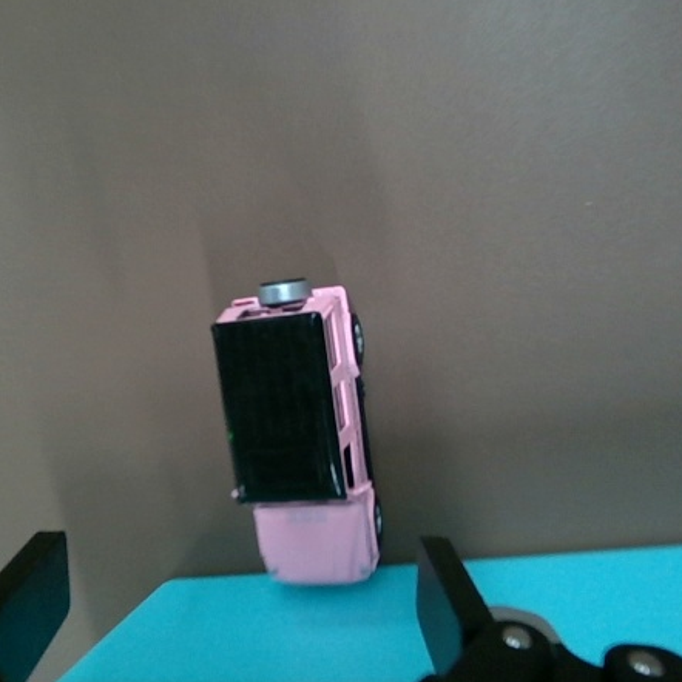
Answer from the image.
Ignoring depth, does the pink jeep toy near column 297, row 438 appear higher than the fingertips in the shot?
Yes.
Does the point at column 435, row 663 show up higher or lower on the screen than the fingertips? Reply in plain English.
The point at column 435, row 663 is lower in the image.
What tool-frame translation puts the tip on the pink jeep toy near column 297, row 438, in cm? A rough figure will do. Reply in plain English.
The TCP reaches the pink jeep toy near column 297, row 438 after a tool-frame translation of 1 centimetre right, 1 centimetre up and 6 centimetres forward.
